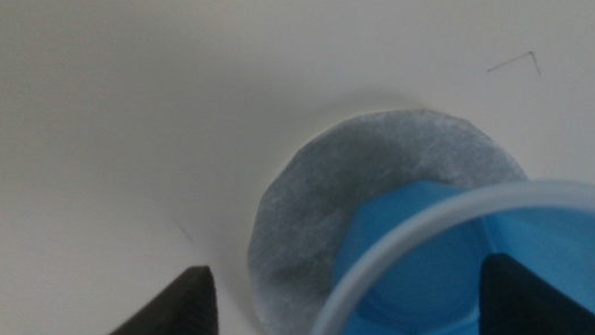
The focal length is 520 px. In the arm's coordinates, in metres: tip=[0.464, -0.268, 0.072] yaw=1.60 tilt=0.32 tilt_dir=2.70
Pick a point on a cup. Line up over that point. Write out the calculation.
Cup: pixel (429, 263)
Where the gripper would land: (334, 268)
Gap right in the picture ≈ 0.029 m
Gap up in the picture ≈ -0.001 m
Picture right, in the arm's axes = (cos(yaw), sin(yaw)) = (cos(1.60), sin(1.60)) = (-0.029, 1.000)
Picture up, in the arm's axes = (-sin(yaw), cos(yaw)) = (-1.000, -0.029)
Move = gap right * picture right + gap up * picture up = 0.029 * (-0.029, 1.000) + (-0.001) * (-1.000, -0.029) = (0.000, 0.029) m
Target = tip + move = (0.464, -0.268) + (0.000, 0.029) = (0.464, -0.239) m
Length of the move = sqrt(0.000^2 + 0.029^2) = 0.029 m
Lined up already (within 0.02 m)? 0.029 >= 0.02, so no
